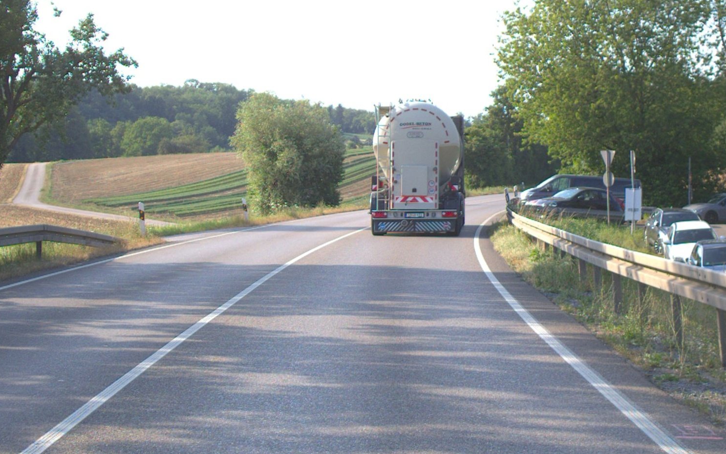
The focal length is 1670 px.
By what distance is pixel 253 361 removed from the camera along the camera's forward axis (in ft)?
46.5

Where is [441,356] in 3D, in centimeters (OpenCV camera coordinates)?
(67, 111, 1438)

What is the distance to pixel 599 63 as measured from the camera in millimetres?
77576

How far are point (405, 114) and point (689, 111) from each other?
35.2 metres

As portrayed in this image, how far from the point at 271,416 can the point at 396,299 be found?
10.1 m

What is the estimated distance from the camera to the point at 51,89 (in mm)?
59078

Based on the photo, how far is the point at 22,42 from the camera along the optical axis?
32.5 metres

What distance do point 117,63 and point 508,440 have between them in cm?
5188

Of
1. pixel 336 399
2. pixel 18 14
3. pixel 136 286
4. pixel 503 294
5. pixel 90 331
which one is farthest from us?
pixel 18 14

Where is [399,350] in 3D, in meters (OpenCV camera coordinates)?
(0.33, 1.10, 14.98)

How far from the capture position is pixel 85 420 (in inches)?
417

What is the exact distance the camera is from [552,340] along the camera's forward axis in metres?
15.9

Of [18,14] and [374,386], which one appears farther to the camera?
[18,14]

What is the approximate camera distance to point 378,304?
66.7ft

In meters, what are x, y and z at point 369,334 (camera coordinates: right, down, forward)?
(0.06, 1.05, 16.38)

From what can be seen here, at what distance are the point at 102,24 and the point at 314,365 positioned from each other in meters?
47.4

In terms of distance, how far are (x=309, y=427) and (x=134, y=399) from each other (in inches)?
73.1

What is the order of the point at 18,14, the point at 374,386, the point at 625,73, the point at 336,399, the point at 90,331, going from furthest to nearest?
the point at 625,73 → the point at 18,14 → the point at 90,331 → the point at 374,386 → the point at 336,399

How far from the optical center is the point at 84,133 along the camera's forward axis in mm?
59978

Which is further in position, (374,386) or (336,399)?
(374,386)

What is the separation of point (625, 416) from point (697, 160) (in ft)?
230

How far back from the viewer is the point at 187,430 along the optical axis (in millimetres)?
10134

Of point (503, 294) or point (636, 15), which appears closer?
point (503, 294)
